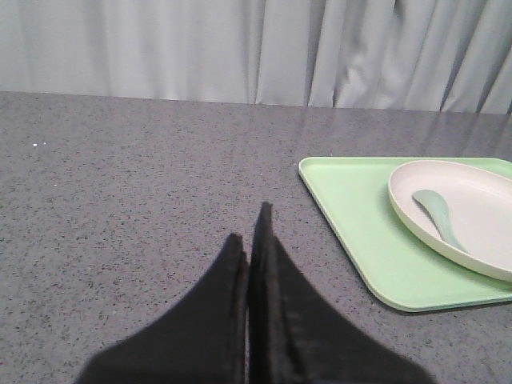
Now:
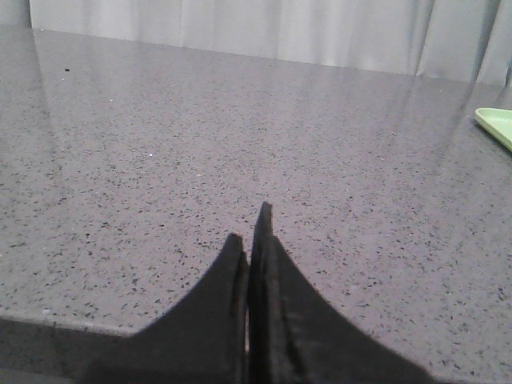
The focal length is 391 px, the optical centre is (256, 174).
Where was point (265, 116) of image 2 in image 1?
[87, 210]
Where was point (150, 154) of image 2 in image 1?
out of view
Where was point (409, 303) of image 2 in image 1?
out of view
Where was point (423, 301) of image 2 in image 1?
out of view
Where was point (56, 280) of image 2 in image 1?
out of view
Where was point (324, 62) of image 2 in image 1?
[164, 95]
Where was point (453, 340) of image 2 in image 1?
out of view
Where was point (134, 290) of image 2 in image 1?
out of view
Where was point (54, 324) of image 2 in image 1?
out of view
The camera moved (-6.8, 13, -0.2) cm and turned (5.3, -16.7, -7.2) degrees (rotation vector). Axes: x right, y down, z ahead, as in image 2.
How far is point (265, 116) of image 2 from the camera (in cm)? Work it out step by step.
Same point in image 1: (87, 210)
Lens distortion: small
With the camera's turn undone = (87, 210) rotated by (-5.3, 16.7, 7.2) degrees = (204, 230)
Shift in y = 230 - 116 = 114 px
Pixels from centre = 230 - 174 = 56 px
Depth = (focal length * move down - pixels from centre * move ahead) / shift = (391 * 13 - 56 * (-0.2)) / 114 = (5083 - (-11.2)) / 114 = 5094.2 / 114 = 44.7 cm
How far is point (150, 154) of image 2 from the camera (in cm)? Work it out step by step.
Same point in image 1: out of view, so can't triangulate
Depth by eye ~ 33.5 cm
